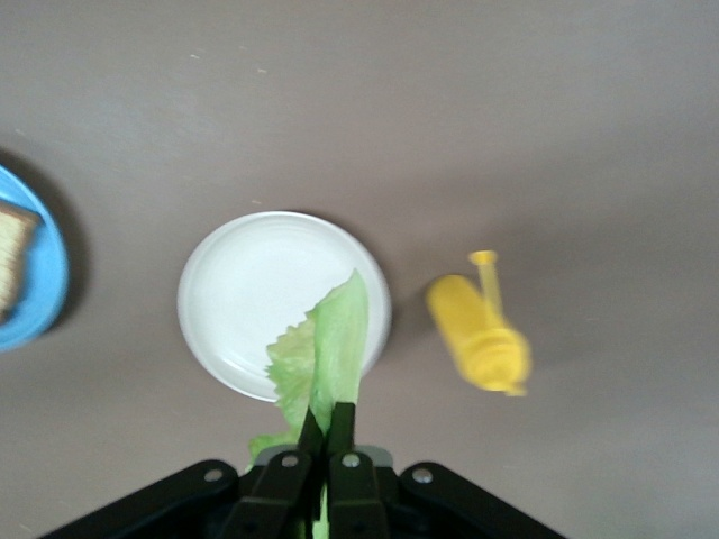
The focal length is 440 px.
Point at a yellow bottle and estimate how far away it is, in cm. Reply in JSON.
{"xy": [490, 353], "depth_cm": 30.5}
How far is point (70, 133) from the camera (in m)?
0.396
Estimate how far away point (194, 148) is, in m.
0.402
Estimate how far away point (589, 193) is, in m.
0.421
